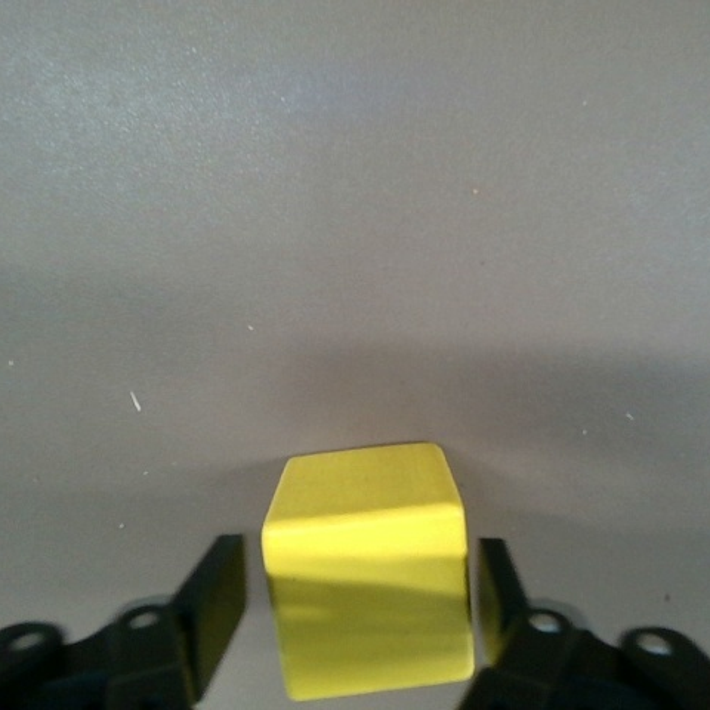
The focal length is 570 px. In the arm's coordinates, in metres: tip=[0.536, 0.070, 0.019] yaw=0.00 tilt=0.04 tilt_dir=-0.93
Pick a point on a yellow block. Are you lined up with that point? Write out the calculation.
Yellow block: pixel (364, 540)
Going straight down, the gripper lands at: (365, 565)
Error right in the image ≈ 0.001 m
Error up in the image ≈ 0.020 m
Image right, in the arm's axes = (cos(yaw), sin(yaw)) = (cos(0.00), sin(0.00)) = (1.000, 0.000)
Image up, in the arm's axes = (-sin(yaw), cos(yaw)) = (0.000, 1.000)
Move = error right · image right + error up · image up = 0.001 · (1.000, 0.000) + 0.020 · (0.000, 1.000) = (0.001, 0.020) m
Goal = tip + move = (0.536, 0.070) + (0.001, 0.020) = (0.537, 0.090) m
Distance to move = √(0.001² + 0.020²) = 0.02002 m
Lined up (within 0.02 m)? 0.02002 ≥ 0.02, so no
